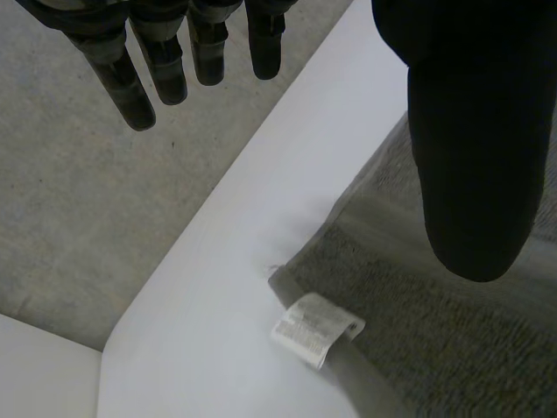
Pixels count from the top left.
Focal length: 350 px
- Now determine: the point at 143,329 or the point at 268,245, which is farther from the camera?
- The point at 143,329.
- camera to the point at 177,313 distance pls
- About 416 mm.
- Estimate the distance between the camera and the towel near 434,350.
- About 161 mm.
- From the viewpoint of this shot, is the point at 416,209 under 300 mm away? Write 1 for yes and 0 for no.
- 1
